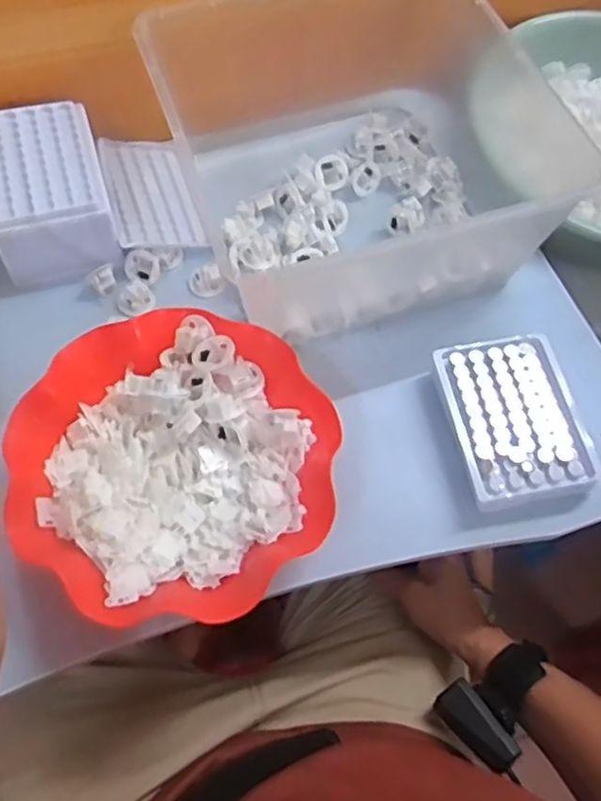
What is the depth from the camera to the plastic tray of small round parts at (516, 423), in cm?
53.5
